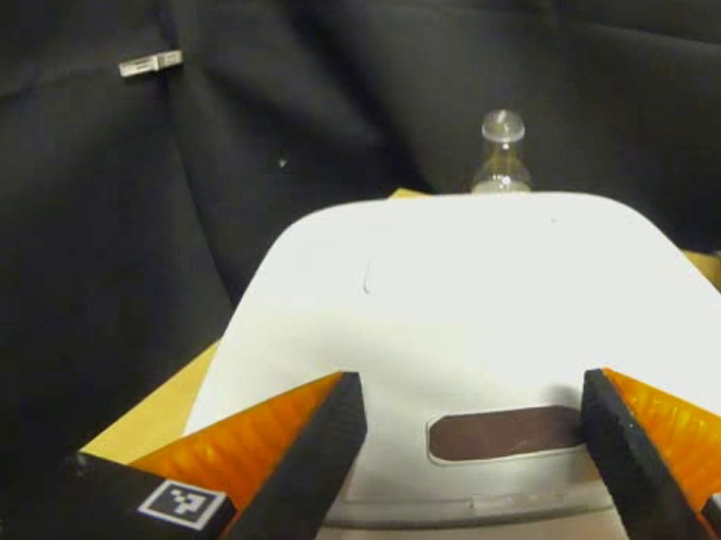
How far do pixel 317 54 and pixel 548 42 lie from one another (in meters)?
0.330

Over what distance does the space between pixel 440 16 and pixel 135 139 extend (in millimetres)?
533

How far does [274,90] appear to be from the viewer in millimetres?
710

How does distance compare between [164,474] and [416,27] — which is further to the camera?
[416,27]

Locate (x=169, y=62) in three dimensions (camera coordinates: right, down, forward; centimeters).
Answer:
(-32.9, -35.4, 69.3)

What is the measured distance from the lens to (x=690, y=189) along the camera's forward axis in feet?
1.634

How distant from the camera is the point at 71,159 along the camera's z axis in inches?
25.96

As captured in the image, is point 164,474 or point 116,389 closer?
point 164,474

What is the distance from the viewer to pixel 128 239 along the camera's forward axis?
0.794 metres

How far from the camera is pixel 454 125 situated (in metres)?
0.603

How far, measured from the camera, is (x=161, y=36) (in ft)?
2.226

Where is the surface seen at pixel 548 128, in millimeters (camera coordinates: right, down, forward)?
(227, -192, 542)

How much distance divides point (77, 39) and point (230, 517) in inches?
30.01

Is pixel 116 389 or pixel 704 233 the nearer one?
pixel 704 233

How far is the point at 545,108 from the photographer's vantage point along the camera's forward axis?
1.727 feet

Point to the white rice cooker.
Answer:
[480,310]

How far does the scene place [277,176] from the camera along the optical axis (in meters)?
0.833

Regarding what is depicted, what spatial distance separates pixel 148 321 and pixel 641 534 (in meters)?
0.924
